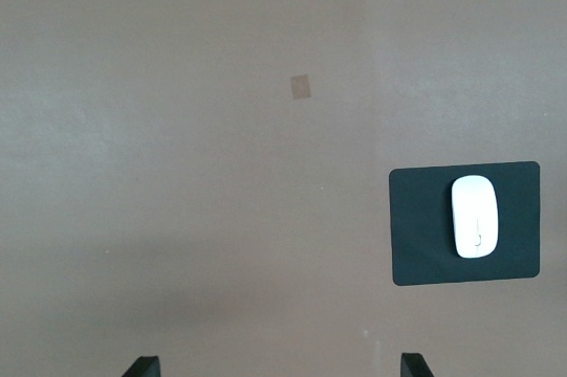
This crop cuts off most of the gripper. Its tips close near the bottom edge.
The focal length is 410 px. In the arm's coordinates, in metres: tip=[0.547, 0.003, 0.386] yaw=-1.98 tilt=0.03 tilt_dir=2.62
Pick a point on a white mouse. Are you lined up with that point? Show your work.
White mouse: pixel (474, 196)
Going straight down, the gripper lands at: (302, 220)
Error right in the image ≈ 0.228 m
Error up in the image ≈ 0.029 m
Image right, in the arm's axes = (cos(yaw), sin(yaw)) = (cos(-1.98), sin(-1.98)) = (-0.398, -0.917)
Image up, in the arm's axes = (-sin(yaw), cos(yaw)) = (0.917, -0.398)
Move = error right * image right + error up * image up = 0.228 * (-0.398, -0.917) + 0.029 * (0.917, -0.398) = (-0.064, -0.221) m
Target = tip + move = (0.547, 0.003) + (-0.064, -0.221) = (0.483, -0.218) m
Length of the move = sqrt((-0.064)^2 + (-0.221)^2) = 0.230 m
Lined up (within 0.02 m)? 0.230 >= 0.02, so no
